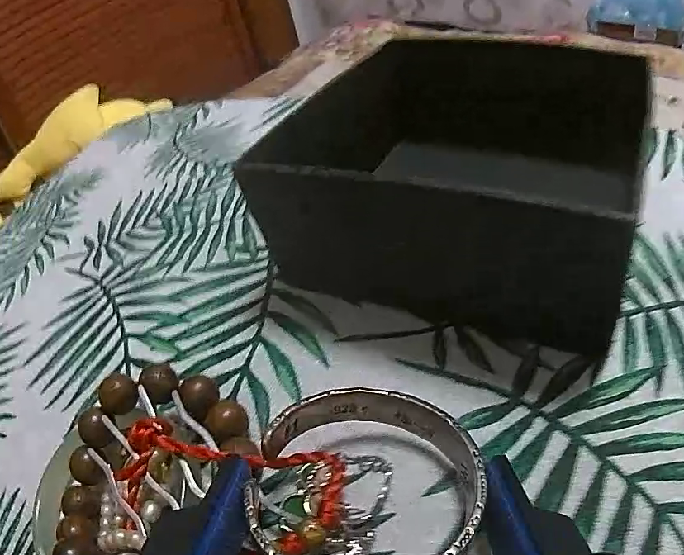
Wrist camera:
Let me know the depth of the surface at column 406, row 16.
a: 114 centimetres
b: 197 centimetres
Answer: b
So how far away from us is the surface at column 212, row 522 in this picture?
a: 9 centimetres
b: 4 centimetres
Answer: a
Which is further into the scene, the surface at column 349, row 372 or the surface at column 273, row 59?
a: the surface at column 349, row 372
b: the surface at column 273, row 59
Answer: b
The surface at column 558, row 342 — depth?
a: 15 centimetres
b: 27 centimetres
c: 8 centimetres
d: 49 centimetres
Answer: a
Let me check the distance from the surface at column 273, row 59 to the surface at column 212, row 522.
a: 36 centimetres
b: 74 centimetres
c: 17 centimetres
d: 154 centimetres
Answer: d
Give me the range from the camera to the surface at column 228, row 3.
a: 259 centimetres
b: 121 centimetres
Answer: b
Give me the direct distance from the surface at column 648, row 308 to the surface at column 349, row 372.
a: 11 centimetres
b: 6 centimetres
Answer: a
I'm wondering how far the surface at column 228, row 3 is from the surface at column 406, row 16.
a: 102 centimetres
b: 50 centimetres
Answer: a
